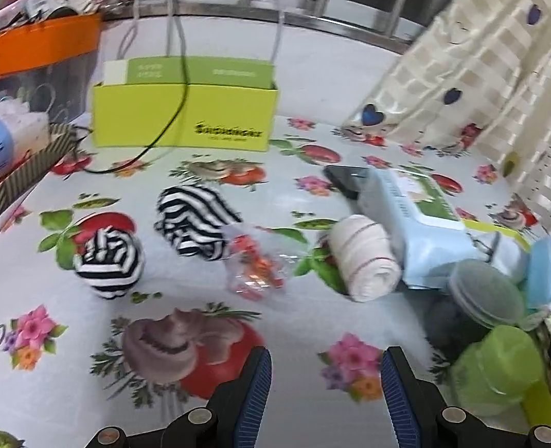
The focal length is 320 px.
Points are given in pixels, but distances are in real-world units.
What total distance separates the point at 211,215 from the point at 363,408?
18.0 centimetres

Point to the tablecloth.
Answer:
(42, 290)

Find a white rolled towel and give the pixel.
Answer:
[367,259]

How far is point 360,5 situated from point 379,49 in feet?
0.42

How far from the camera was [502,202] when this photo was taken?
1.528 ft

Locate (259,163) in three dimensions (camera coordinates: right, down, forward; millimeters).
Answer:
(-23, -82, 426)

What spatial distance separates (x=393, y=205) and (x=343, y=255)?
72 mm

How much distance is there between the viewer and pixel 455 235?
253 millimetres

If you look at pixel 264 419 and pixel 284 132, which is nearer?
pixel 264 419

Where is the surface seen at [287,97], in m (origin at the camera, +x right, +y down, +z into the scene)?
(0.016, -0.252, 0.593)

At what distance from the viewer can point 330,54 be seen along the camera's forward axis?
1.773ft

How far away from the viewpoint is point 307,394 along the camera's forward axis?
0.577ft

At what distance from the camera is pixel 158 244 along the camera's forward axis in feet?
0.88

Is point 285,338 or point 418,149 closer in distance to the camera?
point 285,338

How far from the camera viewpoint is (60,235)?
25.8cm

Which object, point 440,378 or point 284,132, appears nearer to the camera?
point 440,378

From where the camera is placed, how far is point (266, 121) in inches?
17.19

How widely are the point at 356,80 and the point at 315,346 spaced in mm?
534

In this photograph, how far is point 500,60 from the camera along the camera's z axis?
0.44 metres
